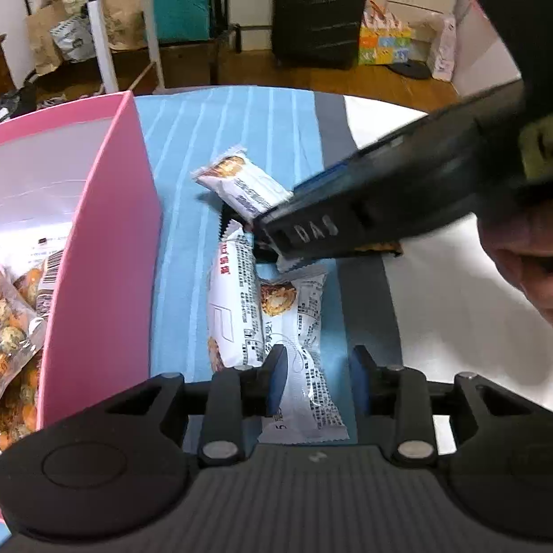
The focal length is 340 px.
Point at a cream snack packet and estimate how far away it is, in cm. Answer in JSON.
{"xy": [240, 184], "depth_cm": 19.2}
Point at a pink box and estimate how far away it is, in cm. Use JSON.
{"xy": [72, 162], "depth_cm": 16.3}
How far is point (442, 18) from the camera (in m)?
1.070
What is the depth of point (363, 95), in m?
1.118
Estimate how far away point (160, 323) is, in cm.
18.4
